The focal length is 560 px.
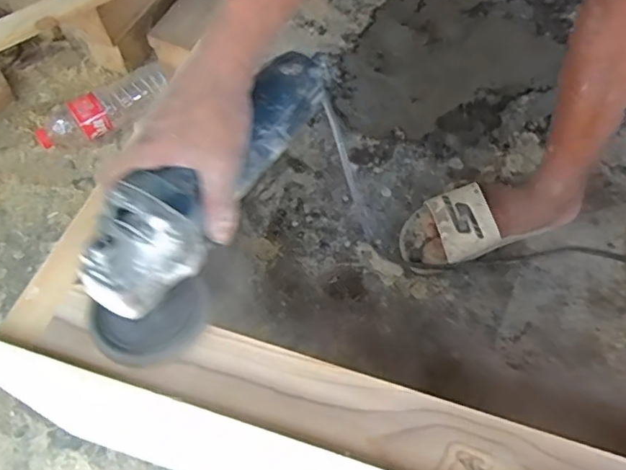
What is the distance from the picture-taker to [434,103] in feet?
3.171

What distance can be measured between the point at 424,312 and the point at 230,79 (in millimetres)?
487

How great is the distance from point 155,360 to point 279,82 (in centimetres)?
24.6

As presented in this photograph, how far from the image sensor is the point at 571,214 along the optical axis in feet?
2.582

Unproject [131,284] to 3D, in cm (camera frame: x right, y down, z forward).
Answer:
(-12.5, 3.4, 39.5)

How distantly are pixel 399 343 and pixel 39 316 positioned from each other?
0.446m

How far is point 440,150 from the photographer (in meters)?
0.913

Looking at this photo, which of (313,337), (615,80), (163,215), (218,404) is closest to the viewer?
(163,215)

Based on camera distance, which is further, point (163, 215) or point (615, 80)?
point (615, 80)

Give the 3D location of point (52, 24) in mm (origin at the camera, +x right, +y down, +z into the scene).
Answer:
(-384, -311, 845)

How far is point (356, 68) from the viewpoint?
100.3cm

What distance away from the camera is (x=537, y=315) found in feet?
2.491

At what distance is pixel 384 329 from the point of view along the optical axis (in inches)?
30.00

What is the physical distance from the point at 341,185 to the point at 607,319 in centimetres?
43.0

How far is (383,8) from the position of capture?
3.571 feet

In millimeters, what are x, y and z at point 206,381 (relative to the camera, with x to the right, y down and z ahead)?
(-83, 115, 445)

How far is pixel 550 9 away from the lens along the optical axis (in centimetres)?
108.0

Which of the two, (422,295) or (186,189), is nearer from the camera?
(186,189)

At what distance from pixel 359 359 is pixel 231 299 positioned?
0.194 metres

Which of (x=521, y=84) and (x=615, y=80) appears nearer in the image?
(x=615, y=80)

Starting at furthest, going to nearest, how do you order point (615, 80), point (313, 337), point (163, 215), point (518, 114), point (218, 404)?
point (518, 114) > point (313, 337) > point (615, 80) > point (218, 404) > point (163, 215)

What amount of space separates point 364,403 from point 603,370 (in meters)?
0.446

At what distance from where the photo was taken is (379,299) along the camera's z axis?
2.572ft
